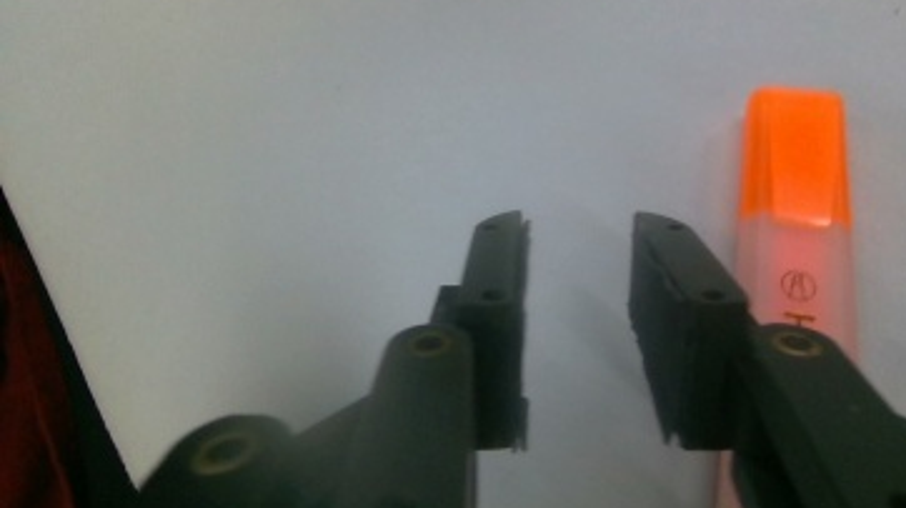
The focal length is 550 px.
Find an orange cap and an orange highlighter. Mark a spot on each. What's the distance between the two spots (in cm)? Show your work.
Orange cap: at (794, 183), depth ≈ 12.8 cm
Orange highlighter: at (794, 228), depth ≈ 12.4 cm
Gap in the image plane ≈ 1.1 cm
Depth gap = 12.8 − 12.4 = 0.4 cm
Distance = √(gap in the image plane² + depth gap²) = √(1.1² + 0.4²) = 1.2 cm
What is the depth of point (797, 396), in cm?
6.0
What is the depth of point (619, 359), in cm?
12.9
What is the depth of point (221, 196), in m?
0.168
